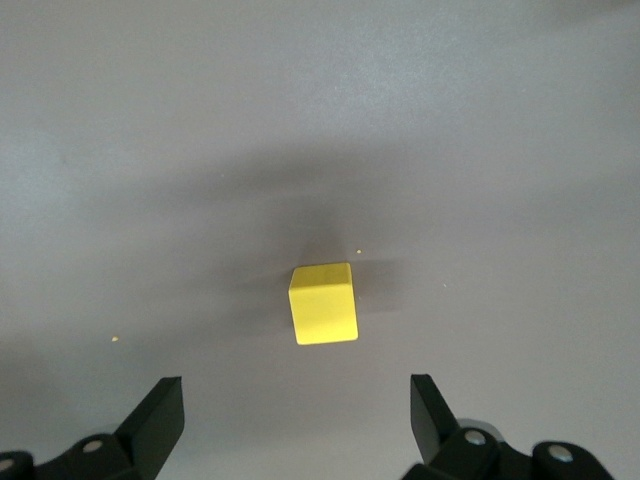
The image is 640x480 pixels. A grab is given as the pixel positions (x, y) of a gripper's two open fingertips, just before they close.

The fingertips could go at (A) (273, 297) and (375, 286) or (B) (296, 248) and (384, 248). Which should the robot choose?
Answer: A

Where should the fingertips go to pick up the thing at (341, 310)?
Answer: [[283, 301], [366, 293]]

